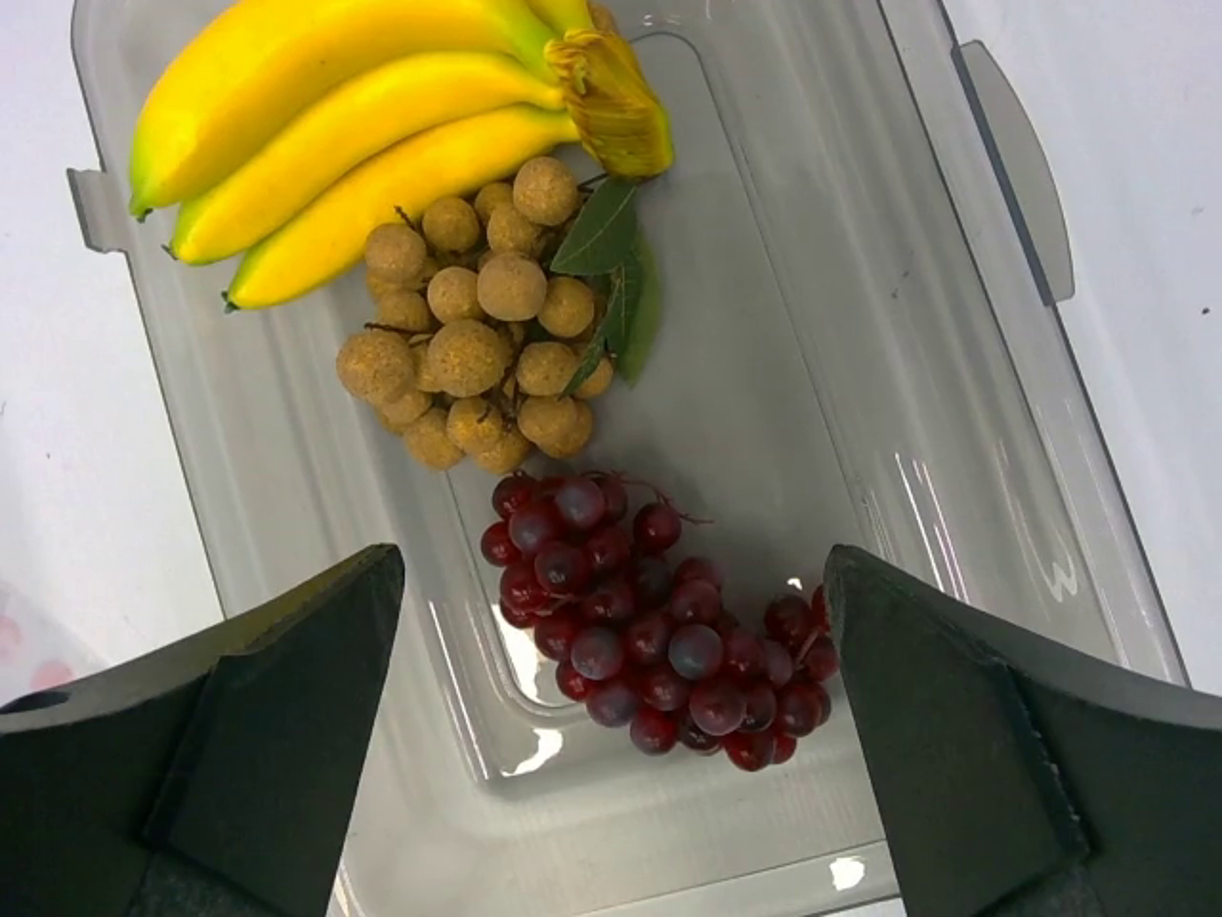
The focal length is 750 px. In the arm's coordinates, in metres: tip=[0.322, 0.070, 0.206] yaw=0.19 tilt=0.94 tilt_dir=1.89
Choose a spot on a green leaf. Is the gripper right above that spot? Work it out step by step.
Green leaf: at (600, 239)
Where the gripper would land: (693, 533)
Offset right in the image ~ -0.026 m
Offset up in the image ~ 0.111 m
Image right, in the arm's axes = (cos(yaw), sin(yaw)) = (cos(0.19), sin(0.19)) = (0.982, 0.189)
Image up, in the arm's axes = (-sin(yaw), cos(yaw)) = (-0.189, 0.982)
Move = offset right * image right + offset up * image up = -0.026 * (0.982, 0.189) + 0.111 * (-0.189, 0.982) = (-0.047, 0.104) m
New position = tip + move = (0.322, 0.070) + (-0.047, 0.104) = (0.275, 0.174) m
Length of the move = sqrt((-0.047)**2 + 0.104**2) = 0.114 m
Lined up (within 0.02 m)? 0.114 >= 0.02, so no
